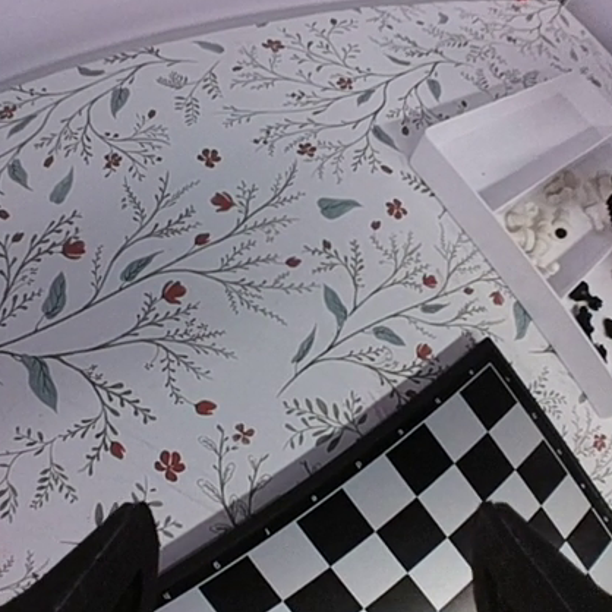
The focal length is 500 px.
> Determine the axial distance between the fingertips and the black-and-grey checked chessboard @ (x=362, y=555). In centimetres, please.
roughly 9 centimeters
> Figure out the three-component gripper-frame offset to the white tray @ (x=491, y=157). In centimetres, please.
15 centimeters to the right, 1 centimeter up, 35 centimeters forward
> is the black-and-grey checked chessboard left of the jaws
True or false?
false
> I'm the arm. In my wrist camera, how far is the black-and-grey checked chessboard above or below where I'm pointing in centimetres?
15 centimeters down
